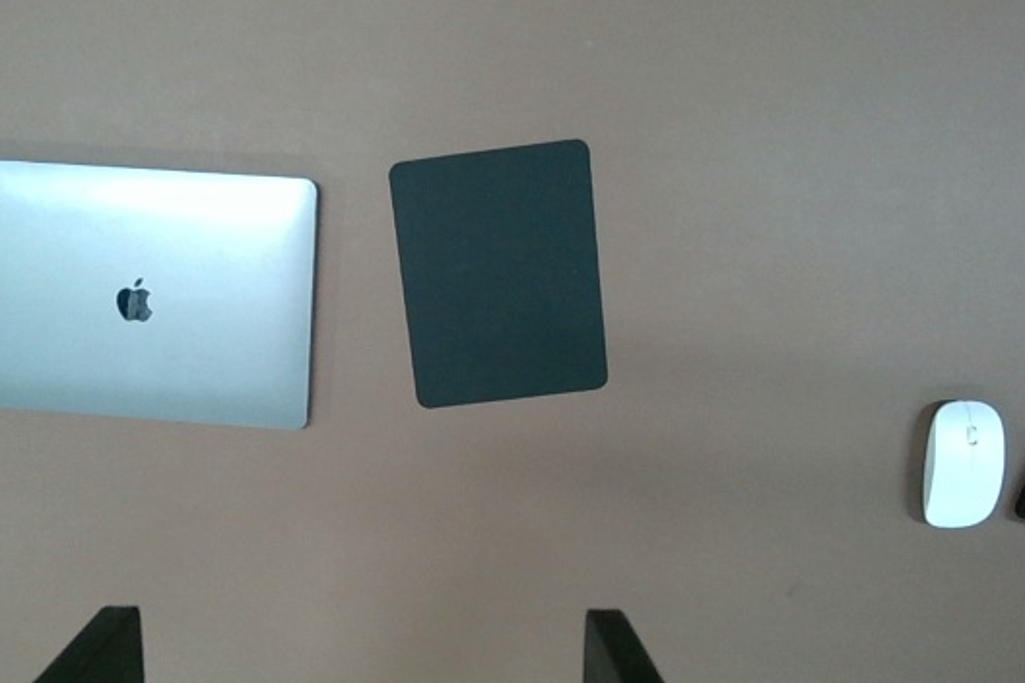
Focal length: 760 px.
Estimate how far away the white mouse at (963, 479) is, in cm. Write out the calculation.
True span ≈ 10.8 cm
Opposite edges: (960, 526), (969, 402)
Span in the image = √((969 - 960)² + (526 - 402)²) = 124 px
Distance from the camera = focal length · true span / span in the image = 760 · 10.8 / 124 = 66.2 cm
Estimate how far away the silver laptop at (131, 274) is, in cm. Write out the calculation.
True span ≈ 21.2 cm
Opposite edges: (123, 416), (138, 169)
Span in the image = √((138 - 123)² + (416 - 169)²) = 247 px
Distance from the camera = focal length · true span / span in the image = 760 · 21.2 / 247 = 65.2 cm
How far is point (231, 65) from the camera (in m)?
0.61
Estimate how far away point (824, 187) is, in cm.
61.1
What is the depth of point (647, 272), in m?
0.63
